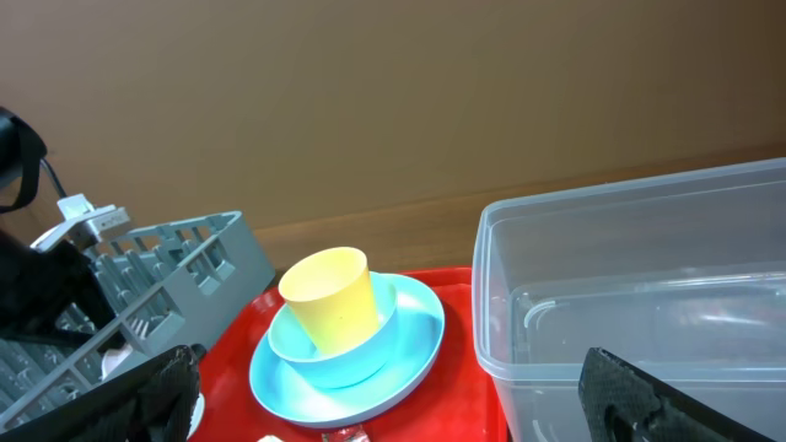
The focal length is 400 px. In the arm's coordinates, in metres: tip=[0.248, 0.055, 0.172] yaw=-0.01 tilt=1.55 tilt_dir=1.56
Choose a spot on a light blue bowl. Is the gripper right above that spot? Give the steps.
Light blue bowl: pixel (356, 356)
Spot straight below the gripper: below the picture
Gap right in the picture ≈ -0.067 m
Gap up in the picture ≈ 0.161 m
Picture right, in the arm's axes = (cos(yaw), sin(yaw)) = (cos(-0.01), sin(-0.01)) = (1.000, -0.010)
Picture up, in the arm's axes = (-sin(yaw), cos(yaw)) = (0.010, 1.000)
Move = gap right * picture right + gap up * picture up = -0.067 * (1.000, -0.010) + 0.161 * (0.010, 1.000) = (-0.065, 0.162) m
New position = tip + move = (0.248, 0.055) + (-0.065, 0.162) = (0.183, 0.217) m
Distance to move = sqrt((-0.065)^2 + 0.162^2) = 0.175 m
Lined up (within 0.02 m)? 0.175 >= 0.02, so no
